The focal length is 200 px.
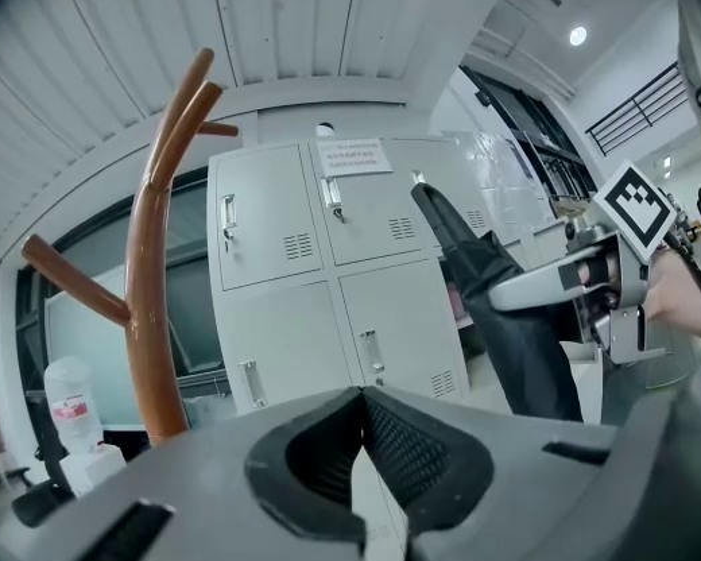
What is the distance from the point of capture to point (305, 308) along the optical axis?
484mm

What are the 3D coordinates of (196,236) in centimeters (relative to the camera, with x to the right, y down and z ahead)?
(-115.4, -33.5, 131.1)

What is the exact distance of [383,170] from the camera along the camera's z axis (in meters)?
0.599

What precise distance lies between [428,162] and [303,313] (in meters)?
0.650

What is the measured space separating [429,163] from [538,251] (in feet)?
1.574

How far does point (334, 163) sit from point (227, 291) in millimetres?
476

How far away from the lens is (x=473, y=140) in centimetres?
77.6

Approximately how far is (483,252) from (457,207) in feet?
1.811

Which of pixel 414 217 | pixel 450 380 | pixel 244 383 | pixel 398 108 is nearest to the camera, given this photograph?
pixel 244 383

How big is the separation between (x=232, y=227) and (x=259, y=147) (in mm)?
287

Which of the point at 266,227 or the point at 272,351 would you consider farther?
the point at 266,227

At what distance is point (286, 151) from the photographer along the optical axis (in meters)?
0.565

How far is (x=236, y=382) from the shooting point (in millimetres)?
418

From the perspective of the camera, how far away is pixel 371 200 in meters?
0.570

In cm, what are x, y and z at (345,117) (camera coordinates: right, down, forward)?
(-4.0, -116.8, 124.7)

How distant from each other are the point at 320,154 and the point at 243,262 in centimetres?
39.9

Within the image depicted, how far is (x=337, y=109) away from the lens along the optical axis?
1.253 m

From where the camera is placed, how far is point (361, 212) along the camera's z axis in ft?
1.826

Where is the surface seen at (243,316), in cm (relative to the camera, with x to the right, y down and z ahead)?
(-25.9, 8.5, 45.7)

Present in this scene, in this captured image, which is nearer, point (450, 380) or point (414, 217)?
point (450, 380)

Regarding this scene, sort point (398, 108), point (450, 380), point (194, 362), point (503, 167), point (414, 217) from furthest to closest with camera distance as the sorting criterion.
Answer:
point (398, 108), point (194, 362), point (503, 167), point (414, 217), point (450, 380)

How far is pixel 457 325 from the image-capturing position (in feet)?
1.907

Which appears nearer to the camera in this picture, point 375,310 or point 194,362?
point 375,310
